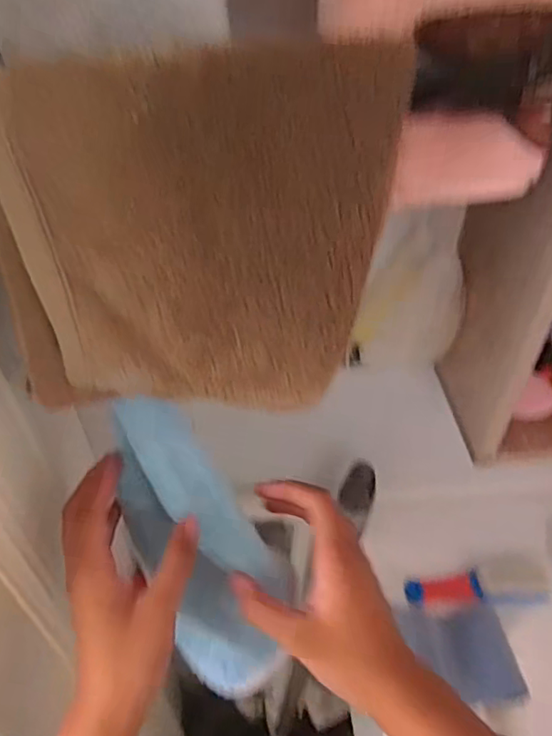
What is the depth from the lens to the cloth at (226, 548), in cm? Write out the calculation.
Edges: (127, 398), (257, 692)
Real span across the line of sight ≈ 23.0 cm
Span in pixels = √((257 - 127)² + (692 - 398)²) = 321 px
Focal length ≈ 560 px
Distance = focal length × real span / span in pixels = 560 × 23.0 / 321 = 40.1 cm
